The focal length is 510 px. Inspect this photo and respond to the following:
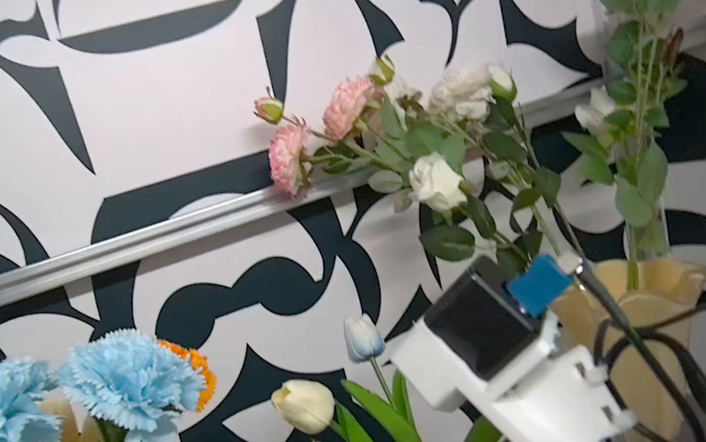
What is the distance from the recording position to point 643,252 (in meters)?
0.659

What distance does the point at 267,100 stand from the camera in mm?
581

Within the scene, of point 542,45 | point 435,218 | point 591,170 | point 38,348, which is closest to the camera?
point 38,348

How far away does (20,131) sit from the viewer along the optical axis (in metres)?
0.530

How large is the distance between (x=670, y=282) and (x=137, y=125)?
604mm

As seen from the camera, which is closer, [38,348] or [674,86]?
[38,348]

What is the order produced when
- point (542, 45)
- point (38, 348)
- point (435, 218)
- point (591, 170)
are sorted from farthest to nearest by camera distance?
point (542, 45) > point (435, 218) > point (591, 170) > point (38, 348)

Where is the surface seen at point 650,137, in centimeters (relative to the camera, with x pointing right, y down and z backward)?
(33.2, -8.2, -66.8)

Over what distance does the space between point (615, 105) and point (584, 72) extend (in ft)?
0.501

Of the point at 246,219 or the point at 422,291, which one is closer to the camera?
the point at 246,219

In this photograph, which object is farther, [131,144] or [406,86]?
[406,86]

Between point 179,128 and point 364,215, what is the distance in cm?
25.5

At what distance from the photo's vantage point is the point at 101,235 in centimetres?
56.2

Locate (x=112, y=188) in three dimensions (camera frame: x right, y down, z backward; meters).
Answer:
(-0.280, -0.036, -0.568)

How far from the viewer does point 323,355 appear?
26.34 inches

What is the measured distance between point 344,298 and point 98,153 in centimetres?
34.8

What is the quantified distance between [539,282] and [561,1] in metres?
0.708

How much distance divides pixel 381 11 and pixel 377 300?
1.127 feet

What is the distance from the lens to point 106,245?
1.744ft

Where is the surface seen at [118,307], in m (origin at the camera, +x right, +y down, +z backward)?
(-0.281, 0.096, -0.569)

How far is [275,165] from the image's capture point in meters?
0.559

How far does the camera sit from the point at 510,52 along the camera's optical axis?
0.767 meters

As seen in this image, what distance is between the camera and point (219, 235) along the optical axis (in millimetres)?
619
